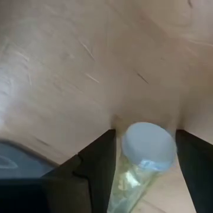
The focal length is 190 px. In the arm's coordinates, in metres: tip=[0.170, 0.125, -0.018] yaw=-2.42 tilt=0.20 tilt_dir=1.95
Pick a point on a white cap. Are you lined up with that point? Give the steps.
White cap: pixel (147, 151)
Where the gripper would land: (149, 138)
Offset right in the image ≈ -0.002 m
Offset up in the image ≈ 0.003 m
Image right, in the arm's axes = (cos(yaw), sin(yaw)) = (cos(-2.42), sin(-2.42)) = (-0.751, -0.661)
Image up, in the arm's axes = (-sin(yaw), cos(yaw)) = (0.661, -0.751)
Move = offset right × image right + offset up × image up = -0.002 × (-0.751, -0.661) + 0.003 × (0.661, -0.751) = (0.003, -0.001) m
Goal = tip + move = (0.170, 0.125) + (0.003, -0.001) = (0.173, 0.124) m
Length of the move = √(0.003² + (-0.001)²) = 0.003 m
Lined up (within 0.02 m)? 0.003 < 0.02, so yes
